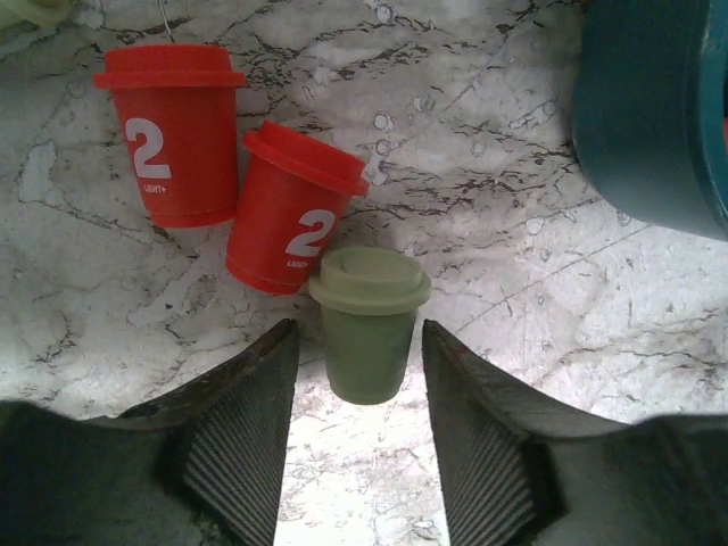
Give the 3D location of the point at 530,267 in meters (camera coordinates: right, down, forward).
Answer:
(0.061, -0.003, 0.164)

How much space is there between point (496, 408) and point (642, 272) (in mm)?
131

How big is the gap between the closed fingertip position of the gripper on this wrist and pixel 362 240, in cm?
3.0

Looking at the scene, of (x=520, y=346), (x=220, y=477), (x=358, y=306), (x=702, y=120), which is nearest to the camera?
(x=220, y=477)

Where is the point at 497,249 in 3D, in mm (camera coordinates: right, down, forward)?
(48, -9, 160)

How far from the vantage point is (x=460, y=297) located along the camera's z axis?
0.530ft

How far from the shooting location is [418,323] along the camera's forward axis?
0.161 metres

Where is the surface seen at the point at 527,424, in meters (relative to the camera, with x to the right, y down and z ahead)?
(0.024, 0.022, 0.066)

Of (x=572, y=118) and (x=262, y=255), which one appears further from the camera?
(x=572, y=118)

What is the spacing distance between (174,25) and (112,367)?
0.356 ft

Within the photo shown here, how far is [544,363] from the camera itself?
173 millimetres

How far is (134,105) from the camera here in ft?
0.343

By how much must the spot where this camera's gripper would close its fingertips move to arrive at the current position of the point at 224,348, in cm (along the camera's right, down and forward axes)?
(-4.1, 0.7, 0.1)

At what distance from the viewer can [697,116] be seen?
0.300ft

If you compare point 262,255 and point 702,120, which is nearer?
point 702,120

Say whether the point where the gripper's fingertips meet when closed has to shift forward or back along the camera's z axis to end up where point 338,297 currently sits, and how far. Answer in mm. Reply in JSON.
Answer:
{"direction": "back", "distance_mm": 26}

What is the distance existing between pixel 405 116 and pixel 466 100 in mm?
22

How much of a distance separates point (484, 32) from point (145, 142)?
11.0cm

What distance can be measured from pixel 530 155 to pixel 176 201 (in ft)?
0.381

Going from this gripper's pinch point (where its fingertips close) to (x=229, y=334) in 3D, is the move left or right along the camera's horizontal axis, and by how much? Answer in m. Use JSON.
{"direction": "left", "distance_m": 0.039}

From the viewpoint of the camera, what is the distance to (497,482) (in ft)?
0.207

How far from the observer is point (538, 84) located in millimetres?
150

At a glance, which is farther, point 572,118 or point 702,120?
point 572,118

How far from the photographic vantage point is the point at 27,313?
0.138m

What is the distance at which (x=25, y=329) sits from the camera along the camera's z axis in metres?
0.139

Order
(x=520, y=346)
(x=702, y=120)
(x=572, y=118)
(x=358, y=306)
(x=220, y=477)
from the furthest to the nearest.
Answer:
(x=520, y=346)
(x=572, y=118)
(x=358, y=306)
(x=702, y=120)
(x=220, y=477)

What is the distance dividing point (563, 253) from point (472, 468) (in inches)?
4.40
